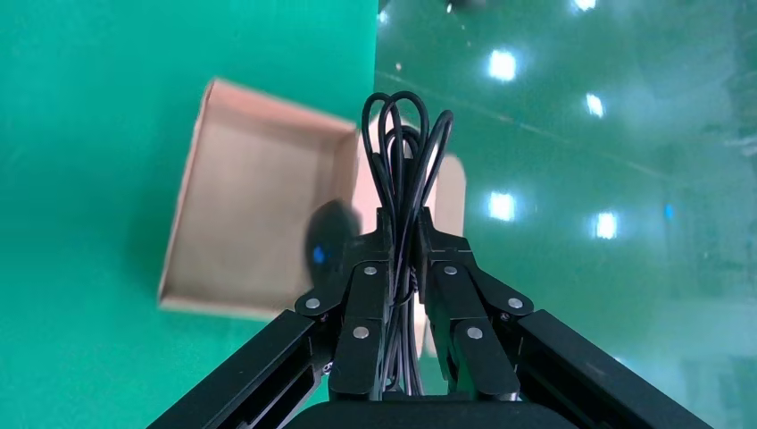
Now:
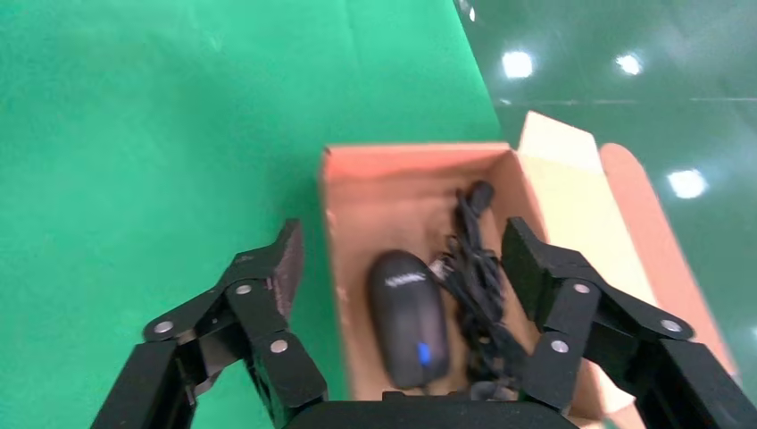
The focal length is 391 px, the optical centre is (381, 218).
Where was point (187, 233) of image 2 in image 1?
[87, 79]
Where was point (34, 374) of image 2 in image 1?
out of view
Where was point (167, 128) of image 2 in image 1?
out of view
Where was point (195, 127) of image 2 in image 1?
out of view
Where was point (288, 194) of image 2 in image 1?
[182, 78]
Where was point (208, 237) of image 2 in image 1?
[104, 87]
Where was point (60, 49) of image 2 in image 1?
out of view
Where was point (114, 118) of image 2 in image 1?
out of view
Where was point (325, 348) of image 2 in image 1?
[174, 197]
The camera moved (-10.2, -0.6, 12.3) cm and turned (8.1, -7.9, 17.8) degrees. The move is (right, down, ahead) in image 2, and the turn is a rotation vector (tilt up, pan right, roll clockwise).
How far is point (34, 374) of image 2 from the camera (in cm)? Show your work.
Match in image 1: out of view, so can't triangulate
Estimated depth ≈ 24.5 cm
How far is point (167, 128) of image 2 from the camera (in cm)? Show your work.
Match in image 1: out of view, so can't triangulate
Estimated depth ≈ 32.6 cm
